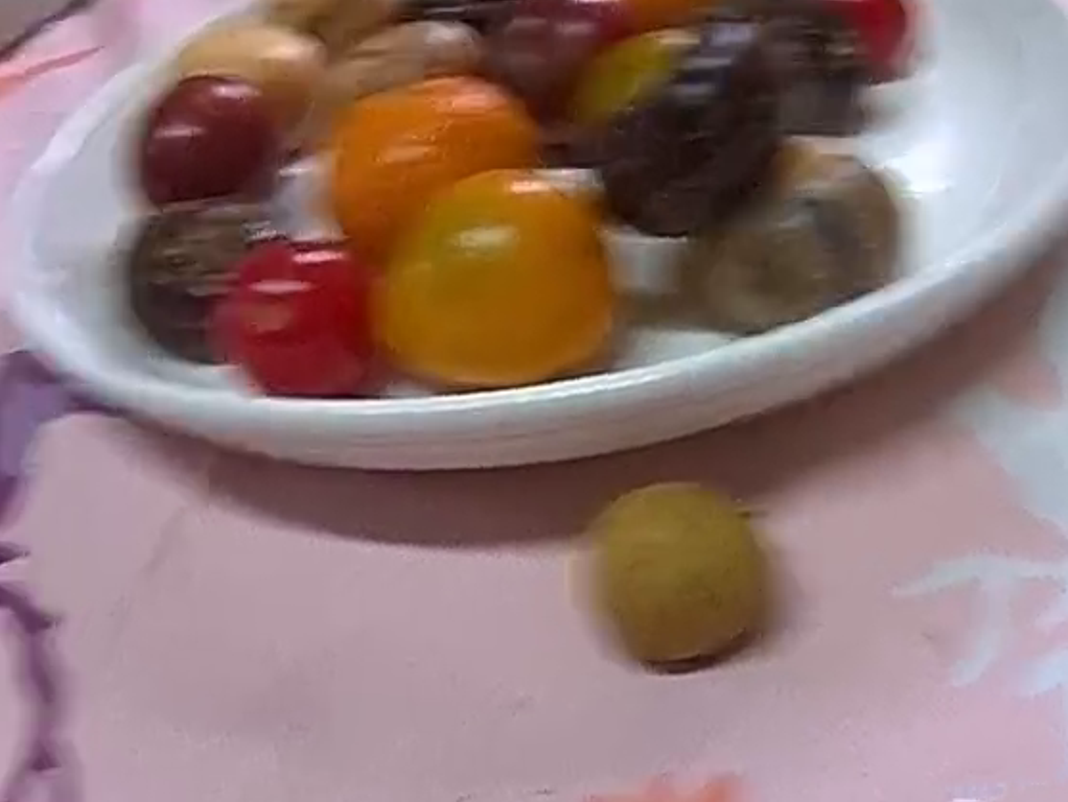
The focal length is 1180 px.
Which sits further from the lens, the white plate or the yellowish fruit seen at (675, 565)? The white plate
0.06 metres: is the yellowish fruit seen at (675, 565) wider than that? No
